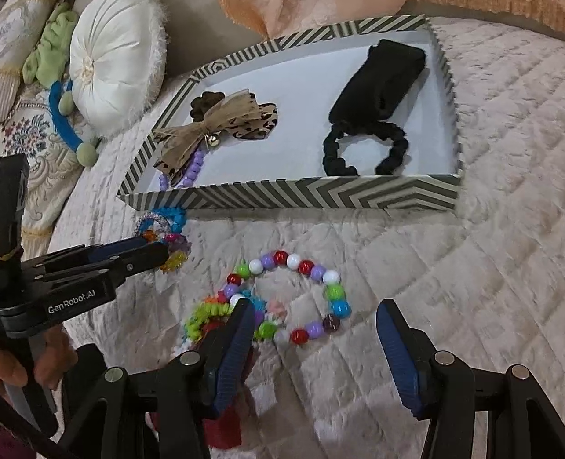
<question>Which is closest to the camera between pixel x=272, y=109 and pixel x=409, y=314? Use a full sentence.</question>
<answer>In the comparison between pixel x=272, y=109 and pixel x=409, y=314, the closer to the camera is pixel x=409, y=314.</answer>
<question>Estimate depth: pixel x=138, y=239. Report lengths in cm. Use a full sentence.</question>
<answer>The distance from the camera to pixel x=138, y=239 is 22.2 cm.</answer>
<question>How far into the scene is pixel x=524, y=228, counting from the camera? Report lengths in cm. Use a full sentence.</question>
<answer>Pixel x=524, y=228 appears at a camera distance of 11.0 cm.</answer>
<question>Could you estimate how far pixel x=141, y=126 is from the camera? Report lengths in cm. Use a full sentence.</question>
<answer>Pixel x=141, y=126 appears at a camera distance of 45.8 cm.</answer>
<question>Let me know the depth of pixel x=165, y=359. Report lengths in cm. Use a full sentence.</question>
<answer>As far as I can tell, pixel x=165, y=359 is 17.8 cm from the camera.</answer>
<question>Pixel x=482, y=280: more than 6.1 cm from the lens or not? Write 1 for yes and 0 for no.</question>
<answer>1</answer>
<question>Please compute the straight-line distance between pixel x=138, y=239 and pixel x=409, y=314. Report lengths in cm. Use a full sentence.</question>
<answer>A straight line from pixel x=138, y=239 to pixel x=409, y=314 would be 22.2 cm long.</answer>
